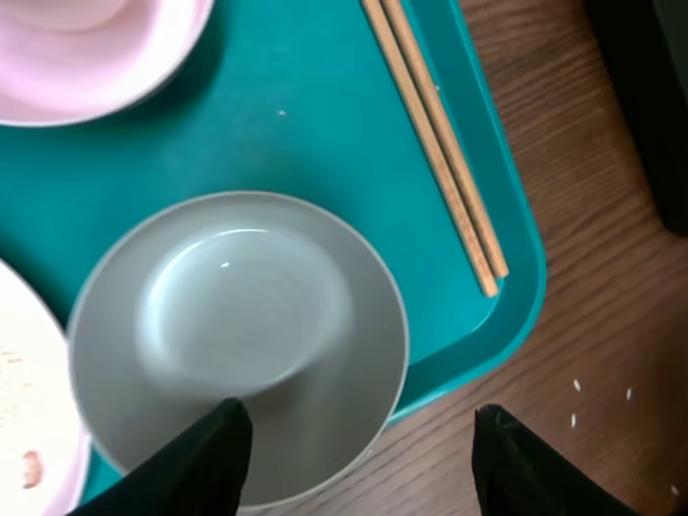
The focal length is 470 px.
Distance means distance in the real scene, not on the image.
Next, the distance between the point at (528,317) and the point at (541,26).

~14.5 cm

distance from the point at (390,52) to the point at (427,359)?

~14.6 cm

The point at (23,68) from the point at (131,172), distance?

~5.3 cm

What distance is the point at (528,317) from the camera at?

~22.2 cm

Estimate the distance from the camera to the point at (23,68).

~18.2 cm

